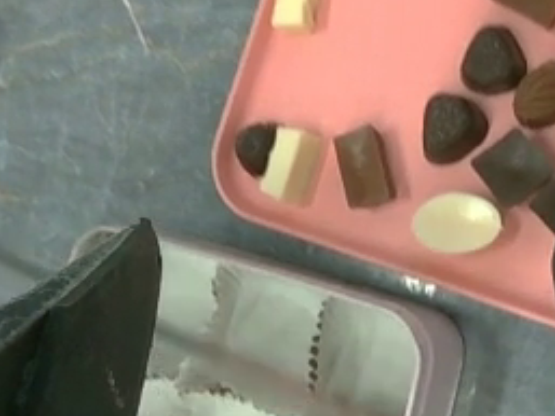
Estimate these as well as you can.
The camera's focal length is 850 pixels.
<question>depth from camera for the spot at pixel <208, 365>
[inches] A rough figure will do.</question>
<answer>Around 16 in.</answer>
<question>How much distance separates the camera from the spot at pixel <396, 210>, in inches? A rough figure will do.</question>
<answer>Its depth is about 16 in.</answer>
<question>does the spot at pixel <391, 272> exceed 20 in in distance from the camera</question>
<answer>Nope</answer>
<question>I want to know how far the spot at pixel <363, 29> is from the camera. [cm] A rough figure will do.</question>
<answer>42 cm from the camera.</answer>
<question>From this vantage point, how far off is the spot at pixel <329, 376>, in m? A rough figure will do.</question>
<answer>That's 0.38 m.</answer>
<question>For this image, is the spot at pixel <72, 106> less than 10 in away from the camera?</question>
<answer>Nope</answer>
